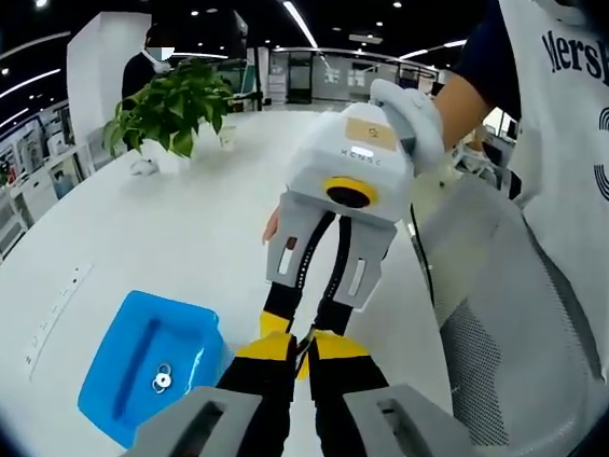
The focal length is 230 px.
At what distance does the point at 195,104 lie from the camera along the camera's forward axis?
0.478 meters

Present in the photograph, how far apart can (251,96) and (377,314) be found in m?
1.806

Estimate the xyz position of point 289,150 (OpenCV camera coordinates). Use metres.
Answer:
(-0.051, -0.269, 0.751)

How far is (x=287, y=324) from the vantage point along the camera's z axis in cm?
14.5

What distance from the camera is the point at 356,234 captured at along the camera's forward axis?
0.152 meters

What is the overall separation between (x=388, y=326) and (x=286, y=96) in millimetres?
6941

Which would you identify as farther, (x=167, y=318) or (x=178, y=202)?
(x=178, y=202)

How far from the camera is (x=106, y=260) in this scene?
0.982ft

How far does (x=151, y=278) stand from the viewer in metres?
0.284

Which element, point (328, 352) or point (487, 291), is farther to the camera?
point (487, 291)

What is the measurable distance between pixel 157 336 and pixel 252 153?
0.634 metres

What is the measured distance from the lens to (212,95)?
1.626 ft

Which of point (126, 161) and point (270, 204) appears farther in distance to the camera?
point (126, 161)

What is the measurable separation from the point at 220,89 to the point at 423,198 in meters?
2.084

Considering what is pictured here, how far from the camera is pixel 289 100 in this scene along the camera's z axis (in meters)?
5.934

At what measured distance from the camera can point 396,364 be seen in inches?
7.99

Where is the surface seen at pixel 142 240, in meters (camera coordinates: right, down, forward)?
(-0.305, 0.022, 0.351)

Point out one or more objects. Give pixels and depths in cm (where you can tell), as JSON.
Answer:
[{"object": "long strip light", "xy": [299, 21]}, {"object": "white column", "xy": [97, 73]}, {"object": "leafy potted plant", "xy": [172, 108], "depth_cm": 41.3}]
